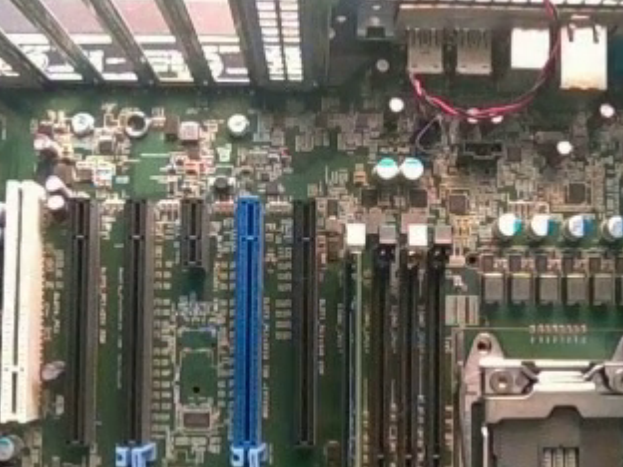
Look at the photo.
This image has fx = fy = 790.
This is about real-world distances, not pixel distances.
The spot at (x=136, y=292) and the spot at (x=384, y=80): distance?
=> roughly 12.3 centimetres
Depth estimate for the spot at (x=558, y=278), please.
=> roughly 29.2 centimetres
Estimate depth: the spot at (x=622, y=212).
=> roughly 30.1 centimetres
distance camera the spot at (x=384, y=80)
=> roughly 30.7 centimetres
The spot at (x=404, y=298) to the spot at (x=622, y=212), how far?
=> roughly 9.2 centimetres
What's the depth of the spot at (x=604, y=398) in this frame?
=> roughly 28.4 centimetres
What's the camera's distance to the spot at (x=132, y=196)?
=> roughly 29.9 centimetres
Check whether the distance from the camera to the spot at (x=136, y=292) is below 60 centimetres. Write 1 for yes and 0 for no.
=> 1
